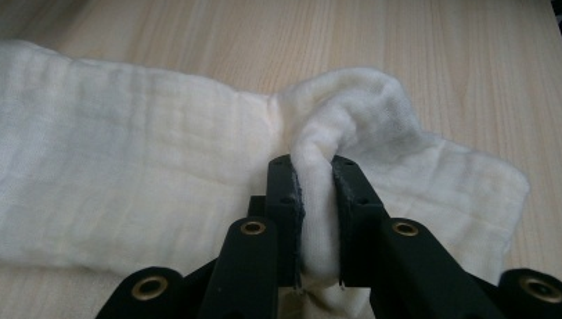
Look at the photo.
Estimate how far the cloth at (130, 162) lies from the surface at (151, 146) in the physical scene. 8 mm.
Work out how far the surface at (57, 194) is from the surface at (242, 194). 55 mm.
In this image, which is closer: the surface at (512, 165) or the surface at (242, 194)? The surface at (242, 194).
How far does the camera sit from the cloth at (130, 162)? 95 mm.
What's the camera depth reading for the surface at (57, 194)? 89 mm.
